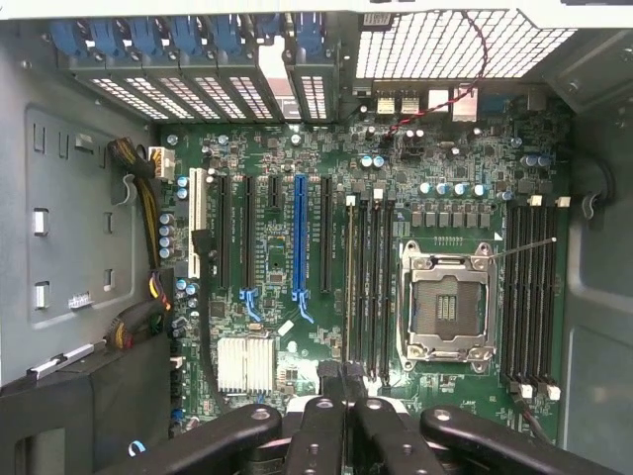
nearer to lens (pixel [145, 41] / pixel [98, 285]): Pixel [145, 41].
measured depth of pixel [471, 268]: 30 cm.
how much farther pixel [99, 153] is than pixel [346, 379]: 11 cm.
depth to pixel [510, 48]: 22 cm.
